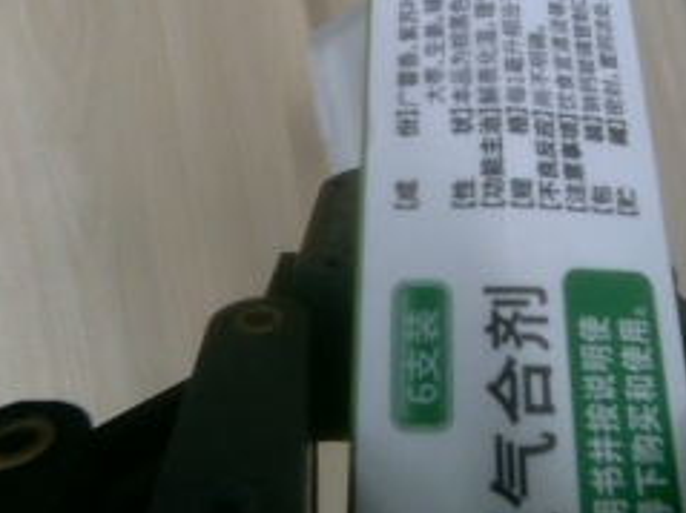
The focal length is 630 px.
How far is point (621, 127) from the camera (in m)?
0.074
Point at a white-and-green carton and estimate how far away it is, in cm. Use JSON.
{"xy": [523, 396], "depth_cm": 6.3}
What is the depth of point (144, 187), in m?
0.293
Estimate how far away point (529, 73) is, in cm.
7.6
